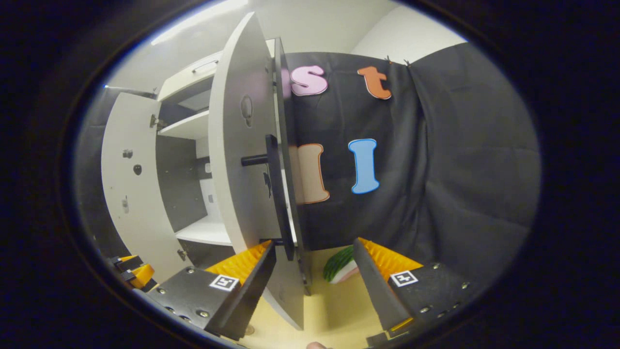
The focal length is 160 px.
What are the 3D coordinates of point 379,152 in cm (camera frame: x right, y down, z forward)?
(33.8, -14.1, 68.9)

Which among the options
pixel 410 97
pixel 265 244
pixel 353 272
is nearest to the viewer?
pixel 265 244

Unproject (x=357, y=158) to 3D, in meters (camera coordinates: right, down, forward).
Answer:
(0.220, -0.107, 0.691)

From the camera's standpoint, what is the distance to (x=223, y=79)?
0.299ft

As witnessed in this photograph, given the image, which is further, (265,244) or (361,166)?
(361,166)

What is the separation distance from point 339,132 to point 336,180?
25.2 cm

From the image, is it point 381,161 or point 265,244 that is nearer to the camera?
point 265,244

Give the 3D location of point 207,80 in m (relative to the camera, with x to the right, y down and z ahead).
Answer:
(-0.351, -0.379, 0.330)

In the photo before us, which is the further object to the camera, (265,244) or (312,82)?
(312,82)

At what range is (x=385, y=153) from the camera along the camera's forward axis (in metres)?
0.690

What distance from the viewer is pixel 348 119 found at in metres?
0.661

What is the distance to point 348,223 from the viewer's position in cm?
74.2

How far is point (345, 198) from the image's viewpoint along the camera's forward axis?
2.364ft

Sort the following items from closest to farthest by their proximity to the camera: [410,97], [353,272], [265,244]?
[265,244]
[353,272]
[410,97]

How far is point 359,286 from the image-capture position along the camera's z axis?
449 mm

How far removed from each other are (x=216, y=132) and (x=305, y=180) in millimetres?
609

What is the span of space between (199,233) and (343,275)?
1.905 feet

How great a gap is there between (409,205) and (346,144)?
0.520m

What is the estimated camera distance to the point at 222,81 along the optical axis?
92 millimetres

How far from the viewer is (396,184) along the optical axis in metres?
0.702

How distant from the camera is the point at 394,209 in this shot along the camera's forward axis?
0.727m

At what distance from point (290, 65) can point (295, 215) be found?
2.724 feet

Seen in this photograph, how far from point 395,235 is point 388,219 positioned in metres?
0.157
